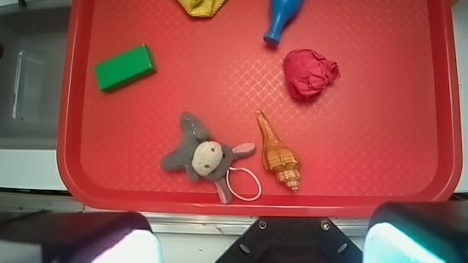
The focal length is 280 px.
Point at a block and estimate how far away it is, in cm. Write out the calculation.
Location: (124, 67)
Endpoints: (96, 81), (152, 56)
Span in the image = √((152 - 96)² + (81 - 56)²) = 61 px
Real span ≈ 6.7 cm
Distance from the camera = focal length × real span / span in the image = 280 × 6.7 / 61 = 30.8 cm
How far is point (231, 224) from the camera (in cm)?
29.3
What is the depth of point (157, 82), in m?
0.308
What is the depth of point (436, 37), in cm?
29.9
